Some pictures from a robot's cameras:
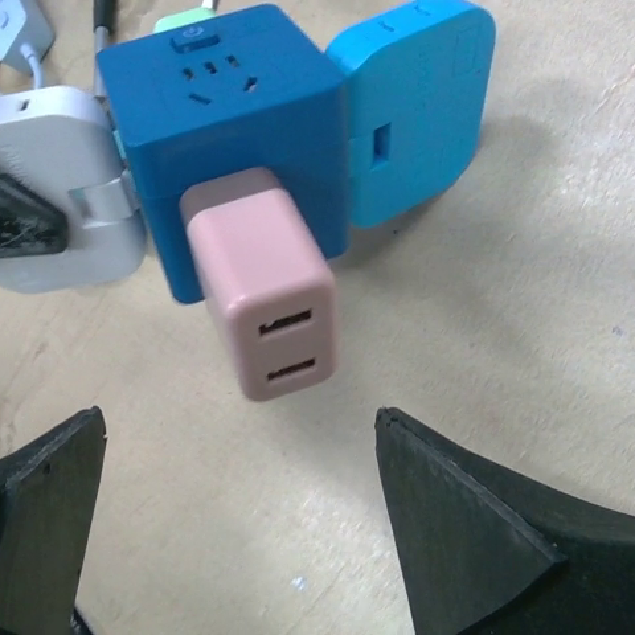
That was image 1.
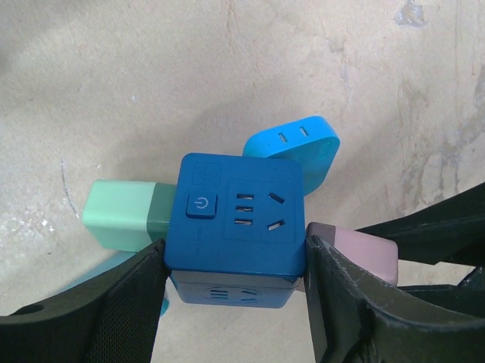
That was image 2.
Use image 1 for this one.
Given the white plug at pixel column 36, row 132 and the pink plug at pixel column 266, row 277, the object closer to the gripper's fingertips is the pink plug.
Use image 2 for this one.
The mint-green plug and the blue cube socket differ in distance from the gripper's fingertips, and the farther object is the mint-green plug.
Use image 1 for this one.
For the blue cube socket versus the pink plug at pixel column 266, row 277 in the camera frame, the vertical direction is up.
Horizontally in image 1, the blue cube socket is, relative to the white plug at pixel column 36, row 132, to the right.
